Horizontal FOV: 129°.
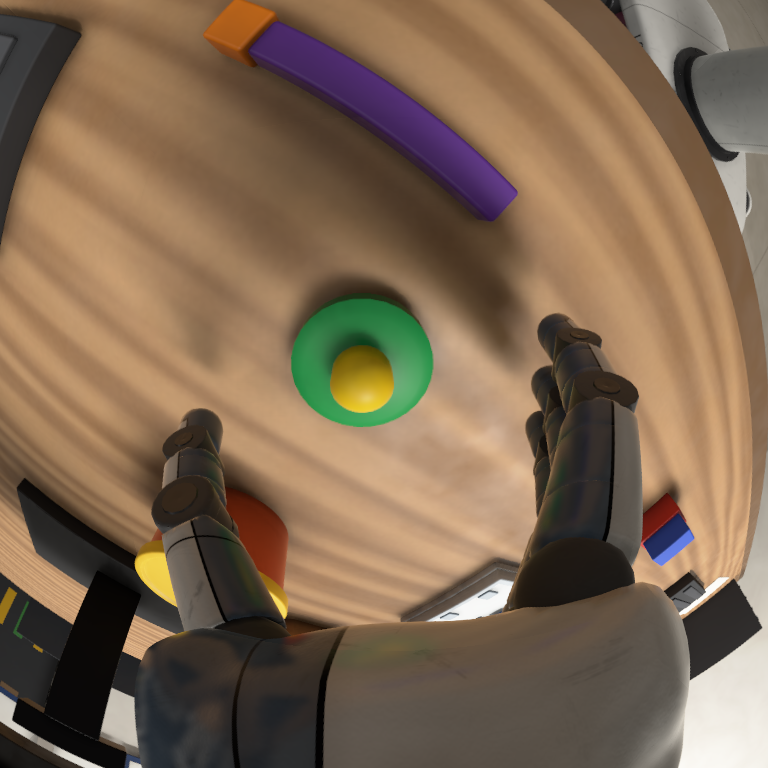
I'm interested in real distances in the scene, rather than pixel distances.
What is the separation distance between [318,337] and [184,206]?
3.47 inches

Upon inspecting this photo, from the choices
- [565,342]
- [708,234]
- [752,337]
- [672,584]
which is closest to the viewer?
[565,342]

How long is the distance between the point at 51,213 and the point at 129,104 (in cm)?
7.6

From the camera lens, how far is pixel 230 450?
0.185m

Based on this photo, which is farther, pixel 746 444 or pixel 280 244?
pixel 746 444

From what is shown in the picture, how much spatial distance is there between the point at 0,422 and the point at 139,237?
0.867 ft

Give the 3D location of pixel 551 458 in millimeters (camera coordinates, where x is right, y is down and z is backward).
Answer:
(52, 23, -95)

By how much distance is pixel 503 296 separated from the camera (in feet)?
0.489

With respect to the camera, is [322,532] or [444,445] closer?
[444,445]

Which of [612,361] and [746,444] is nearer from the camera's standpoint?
[612,361]

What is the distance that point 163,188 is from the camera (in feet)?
0.371

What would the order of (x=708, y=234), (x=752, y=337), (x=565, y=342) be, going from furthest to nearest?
1. (x=752, y=337)
2. (x=708, y=234)
3. (x=565, y=342)

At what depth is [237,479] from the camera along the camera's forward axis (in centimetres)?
19.7

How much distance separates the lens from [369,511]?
21.6cm

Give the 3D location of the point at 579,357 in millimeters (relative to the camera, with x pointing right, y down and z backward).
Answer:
(56, -8, -86)

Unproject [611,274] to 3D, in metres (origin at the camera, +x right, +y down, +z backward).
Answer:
(0.119, -0.057, -0.144)

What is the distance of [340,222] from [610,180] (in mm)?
134

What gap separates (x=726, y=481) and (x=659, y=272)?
0.365 m

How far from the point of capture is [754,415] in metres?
0.213

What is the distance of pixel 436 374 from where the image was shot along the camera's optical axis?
0.550 ft

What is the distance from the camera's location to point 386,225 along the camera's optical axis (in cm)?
13.2

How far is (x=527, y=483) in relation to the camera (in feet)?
0.699

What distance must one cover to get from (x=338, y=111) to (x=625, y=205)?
5.66 inches
